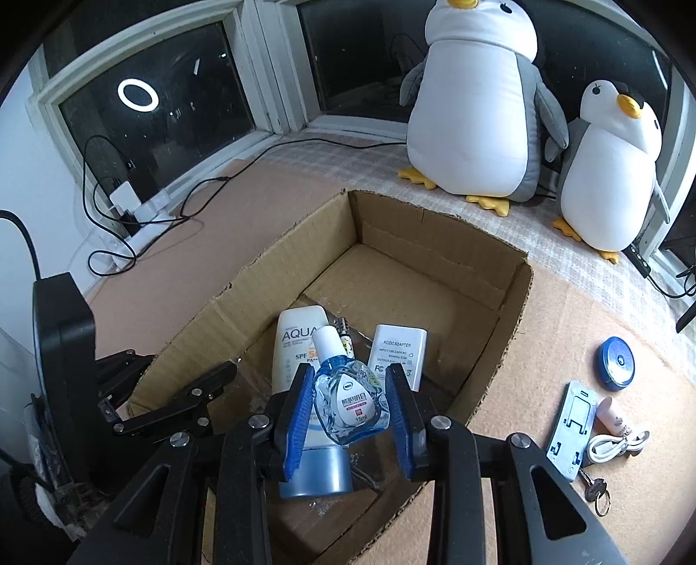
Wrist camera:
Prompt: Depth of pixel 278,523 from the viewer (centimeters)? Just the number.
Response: 13.0

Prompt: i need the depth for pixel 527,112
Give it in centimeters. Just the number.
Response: 17.9

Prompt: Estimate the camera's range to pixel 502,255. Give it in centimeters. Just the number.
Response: 16.4

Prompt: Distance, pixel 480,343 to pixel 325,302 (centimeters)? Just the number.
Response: 12.9

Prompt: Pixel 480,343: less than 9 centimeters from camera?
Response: no

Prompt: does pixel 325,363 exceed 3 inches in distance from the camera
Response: yes

